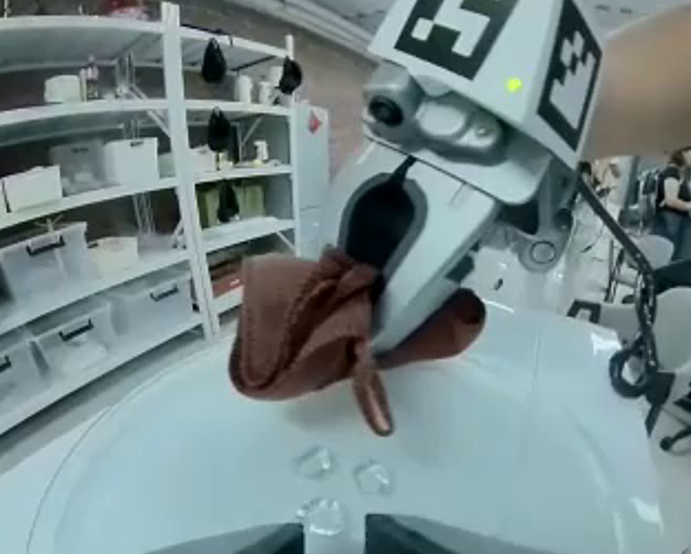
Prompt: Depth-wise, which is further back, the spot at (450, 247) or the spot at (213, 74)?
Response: spot at (213, 74)

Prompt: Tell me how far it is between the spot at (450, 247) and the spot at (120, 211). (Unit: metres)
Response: 2.43

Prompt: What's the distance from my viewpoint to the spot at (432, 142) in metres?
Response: 0.16

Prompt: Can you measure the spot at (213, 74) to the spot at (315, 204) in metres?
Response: 1.37

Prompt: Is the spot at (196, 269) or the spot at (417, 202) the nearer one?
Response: spot at (417, 202)

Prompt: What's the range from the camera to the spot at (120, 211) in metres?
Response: 2.00

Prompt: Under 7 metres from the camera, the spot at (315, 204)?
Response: Yes.

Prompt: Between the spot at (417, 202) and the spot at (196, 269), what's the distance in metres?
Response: 1.98

